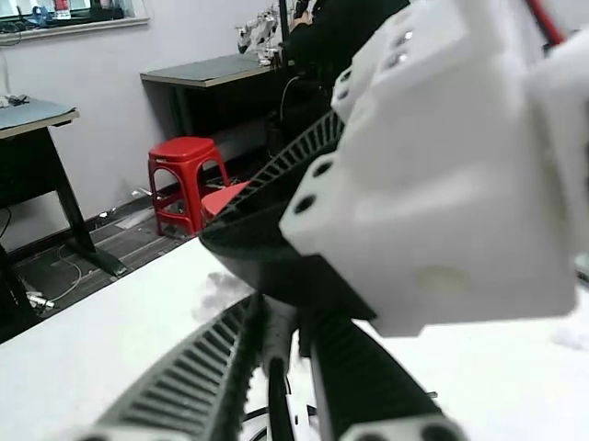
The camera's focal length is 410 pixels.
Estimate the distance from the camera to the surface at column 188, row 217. Its depth is about 1.68 m.
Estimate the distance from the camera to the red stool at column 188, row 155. Its depth is about 1.59 m.
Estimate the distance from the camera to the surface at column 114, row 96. Its depth is about 1.70 m.
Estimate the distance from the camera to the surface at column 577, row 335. Its depth is about 0.38 m.
